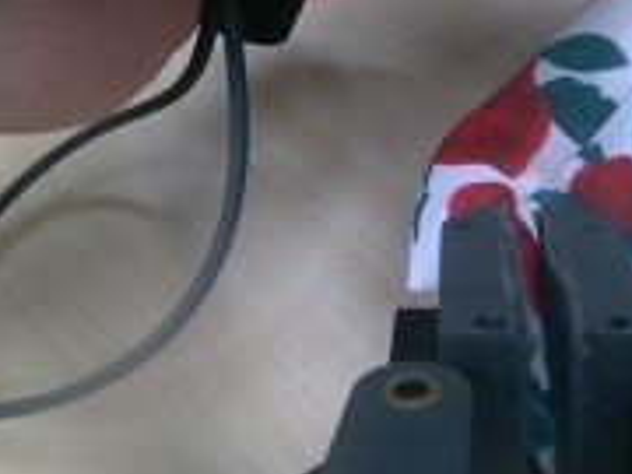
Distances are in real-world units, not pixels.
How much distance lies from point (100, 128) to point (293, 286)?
5.9 cm

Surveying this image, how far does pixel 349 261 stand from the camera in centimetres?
14.4

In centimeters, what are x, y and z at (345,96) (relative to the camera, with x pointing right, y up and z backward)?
(0.7, 3.0, -16.6)

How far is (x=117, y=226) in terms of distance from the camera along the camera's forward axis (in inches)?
6.27

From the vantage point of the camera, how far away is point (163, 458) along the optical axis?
13.2 centimetres

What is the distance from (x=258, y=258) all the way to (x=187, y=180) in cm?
2.5

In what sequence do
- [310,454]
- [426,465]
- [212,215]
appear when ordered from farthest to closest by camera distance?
[212,215], [310,454], [426,465]

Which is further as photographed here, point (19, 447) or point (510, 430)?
point (19, 447)

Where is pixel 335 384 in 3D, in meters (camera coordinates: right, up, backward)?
(0.004, -0.025, -0.132)

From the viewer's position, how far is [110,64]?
102 mm

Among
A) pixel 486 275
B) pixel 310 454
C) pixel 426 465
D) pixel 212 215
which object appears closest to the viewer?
pixel 426 465

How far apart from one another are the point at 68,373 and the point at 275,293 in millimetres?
38

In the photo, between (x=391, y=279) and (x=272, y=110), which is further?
(x=272, y=110)

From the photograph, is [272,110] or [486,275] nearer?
[486,275]

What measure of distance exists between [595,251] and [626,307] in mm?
14

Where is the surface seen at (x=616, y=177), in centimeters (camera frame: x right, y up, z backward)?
(4.7, 0.9, -11.3)

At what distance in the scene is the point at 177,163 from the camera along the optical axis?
0.541 ft

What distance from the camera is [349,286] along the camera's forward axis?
14.2cm

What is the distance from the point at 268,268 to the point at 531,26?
0.080m

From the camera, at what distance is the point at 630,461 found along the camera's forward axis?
71mm

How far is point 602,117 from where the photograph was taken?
11.7cm

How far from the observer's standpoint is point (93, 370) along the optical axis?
0.143 metres
